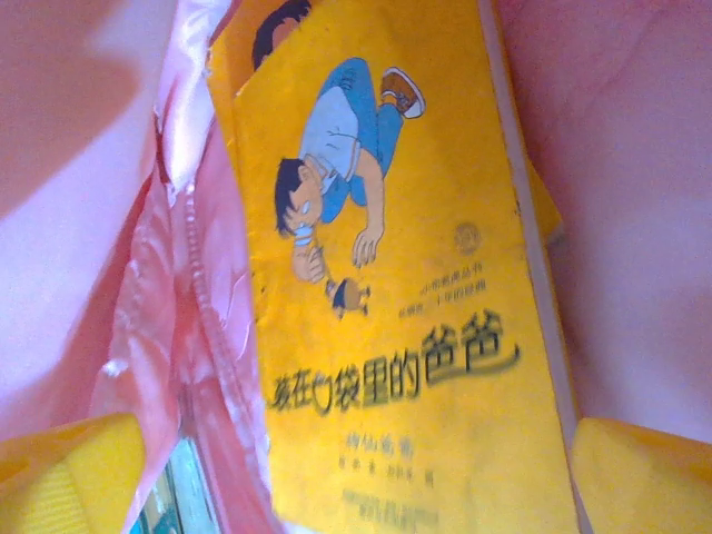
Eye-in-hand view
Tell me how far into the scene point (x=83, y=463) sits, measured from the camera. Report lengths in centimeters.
7.5 cm
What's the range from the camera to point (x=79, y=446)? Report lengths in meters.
0.075 m
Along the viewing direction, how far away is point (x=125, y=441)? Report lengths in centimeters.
8.8 cm
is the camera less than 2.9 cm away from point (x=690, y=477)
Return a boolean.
false
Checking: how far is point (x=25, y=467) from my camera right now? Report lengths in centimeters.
6.9 cm
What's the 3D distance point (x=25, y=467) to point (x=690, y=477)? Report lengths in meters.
0.104 m
